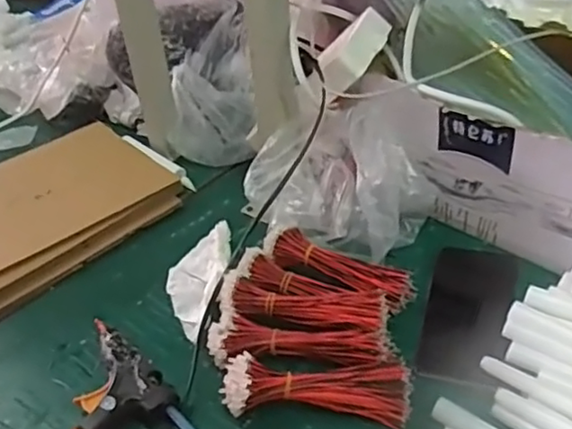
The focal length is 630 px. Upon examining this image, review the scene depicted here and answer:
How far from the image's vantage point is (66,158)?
2.425 ft

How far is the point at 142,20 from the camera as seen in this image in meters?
0.707

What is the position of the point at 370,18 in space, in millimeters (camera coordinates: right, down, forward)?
(80, -189, 644)

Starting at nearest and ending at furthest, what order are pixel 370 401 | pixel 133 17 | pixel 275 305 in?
pixel 370 401 < pixel 275 305 < pixel 133 17

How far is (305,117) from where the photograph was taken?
0.658m

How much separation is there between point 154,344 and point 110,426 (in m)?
0.091

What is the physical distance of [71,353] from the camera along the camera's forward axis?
22.08 inches

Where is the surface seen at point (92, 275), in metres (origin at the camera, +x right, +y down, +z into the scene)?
(-0.201, 0.064, 0.641)

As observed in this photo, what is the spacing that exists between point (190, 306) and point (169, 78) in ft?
1.000

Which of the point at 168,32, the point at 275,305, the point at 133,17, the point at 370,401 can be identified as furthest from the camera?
the point at 168,32

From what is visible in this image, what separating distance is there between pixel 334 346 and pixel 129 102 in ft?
1.767

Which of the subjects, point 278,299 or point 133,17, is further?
point 133,17

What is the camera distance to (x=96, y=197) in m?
0.707

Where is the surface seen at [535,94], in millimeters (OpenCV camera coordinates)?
(251, -119, 671)

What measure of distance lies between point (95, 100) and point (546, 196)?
0.592 m

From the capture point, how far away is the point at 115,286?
622 mm

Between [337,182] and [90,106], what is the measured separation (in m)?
0.425

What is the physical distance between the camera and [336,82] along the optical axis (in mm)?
616

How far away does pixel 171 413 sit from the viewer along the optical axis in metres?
0.483

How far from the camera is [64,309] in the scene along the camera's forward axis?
1.965 ft

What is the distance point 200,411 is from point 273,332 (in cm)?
9.0
